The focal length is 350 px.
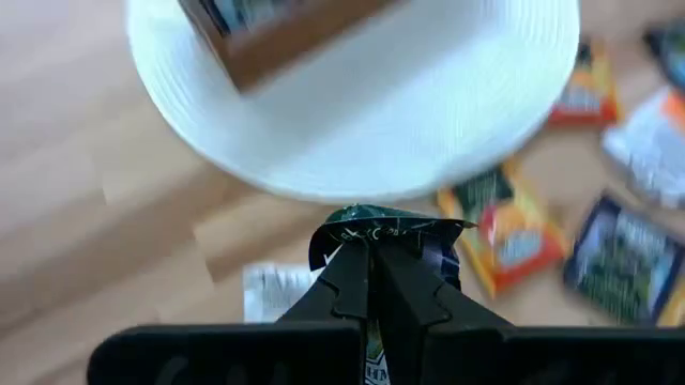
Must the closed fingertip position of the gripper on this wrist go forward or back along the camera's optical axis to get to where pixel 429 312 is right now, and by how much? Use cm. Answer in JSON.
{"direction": "back", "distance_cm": 4.7}

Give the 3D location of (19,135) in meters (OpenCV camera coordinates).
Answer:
(-0.240, -0.044, 0.253)

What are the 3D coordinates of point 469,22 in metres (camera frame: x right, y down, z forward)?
(0.100, -0.138, 0.276)

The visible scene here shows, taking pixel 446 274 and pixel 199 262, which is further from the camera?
pixel 199 262

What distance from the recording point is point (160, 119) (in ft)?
0.84

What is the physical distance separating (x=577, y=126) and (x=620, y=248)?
3.58 inches

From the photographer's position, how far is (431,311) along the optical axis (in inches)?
2.46

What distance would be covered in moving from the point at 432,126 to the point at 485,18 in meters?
0.11

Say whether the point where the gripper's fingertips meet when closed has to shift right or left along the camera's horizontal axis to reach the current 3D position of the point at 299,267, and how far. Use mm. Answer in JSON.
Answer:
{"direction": "left", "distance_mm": 40}

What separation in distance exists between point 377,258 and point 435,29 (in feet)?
0.81

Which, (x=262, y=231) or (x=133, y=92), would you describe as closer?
(x=262, y=231)

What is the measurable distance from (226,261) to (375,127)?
14.0 centimetres

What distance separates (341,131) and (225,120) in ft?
0.28

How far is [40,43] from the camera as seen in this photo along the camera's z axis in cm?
27.2

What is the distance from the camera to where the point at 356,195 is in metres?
0.24

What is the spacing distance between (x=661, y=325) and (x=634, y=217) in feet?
0.23

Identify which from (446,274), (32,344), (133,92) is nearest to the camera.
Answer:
(446,274)

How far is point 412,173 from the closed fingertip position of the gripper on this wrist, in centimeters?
14.4

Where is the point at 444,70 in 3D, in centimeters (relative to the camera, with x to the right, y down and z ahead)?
(7.7, -9.6, 26.6)

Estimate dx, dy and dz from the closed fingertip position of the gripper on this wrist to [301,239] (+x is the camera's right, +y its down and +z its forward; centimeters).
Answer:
(-4.0, 1.1, 12.5)

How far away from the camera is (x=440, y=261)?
10.8 cm

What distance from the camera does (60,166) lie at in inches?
9.73

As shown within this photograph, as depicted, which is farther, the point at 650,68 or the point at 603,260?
the point at 650,68

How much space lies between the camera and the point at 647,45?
271 millimetres

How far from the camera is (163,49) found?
0.27 meters

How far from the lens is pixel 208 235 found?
0.23m

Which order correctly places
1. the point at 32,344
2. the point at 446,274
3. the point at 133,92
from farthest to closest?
the point at 133,92 > the point at 32,344 > the point at 446,274
